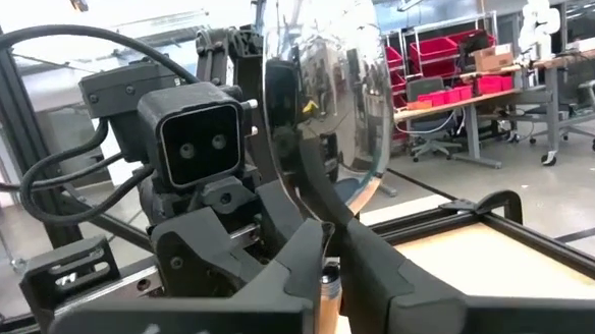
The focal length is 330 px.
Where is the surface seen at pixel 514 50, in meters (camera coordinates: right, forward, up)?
(2.174, 3.324, 1.171)

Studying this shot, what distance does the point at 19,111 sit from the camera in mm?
481

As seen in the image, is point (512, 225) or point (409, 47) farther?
point (409, 47)

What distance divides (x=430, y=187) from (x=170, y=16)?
3849 millimetres

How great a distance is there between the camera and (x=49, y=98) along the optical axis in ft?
13.399

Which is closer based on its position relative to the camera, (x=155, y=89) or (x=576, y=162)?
(x=155, y=89)

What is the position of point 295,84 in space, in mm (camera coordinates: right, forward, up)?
(0, 84, 21)

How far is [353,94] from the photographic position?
0.089 m

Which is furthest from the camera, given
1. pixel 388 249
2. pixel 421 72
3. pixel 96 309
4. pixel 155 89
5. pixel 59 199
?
pixel 421 72

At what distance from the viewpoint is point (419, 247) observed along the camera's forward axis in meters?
0.577

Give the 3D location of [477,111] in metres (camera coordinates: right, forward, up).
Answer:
(1.917, 3.523, 0.591)

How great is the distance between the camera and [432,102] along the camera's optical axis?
10.508 ft

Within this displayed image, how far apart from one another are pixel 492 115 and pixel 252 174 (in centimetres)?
400.1

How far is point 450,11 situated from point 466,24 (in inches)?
11.52

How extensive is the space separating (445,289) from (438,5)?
5114mm

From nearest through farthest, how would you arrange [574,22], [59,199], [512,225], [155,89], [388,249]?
[388,249] < [155,89] < [59,199] < [512,225] < [574,22]

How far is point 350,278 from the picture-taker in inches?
3.15

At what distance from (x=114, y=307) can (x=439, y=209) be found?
703mm

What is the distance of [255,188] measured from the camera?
18.3 cm

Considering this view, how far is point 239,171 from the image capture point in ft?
0.637

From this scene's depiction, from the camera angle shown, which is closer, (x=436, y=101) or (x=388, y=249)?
(x=388, y=249)

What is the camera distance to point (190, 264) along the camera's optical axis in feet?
0.504
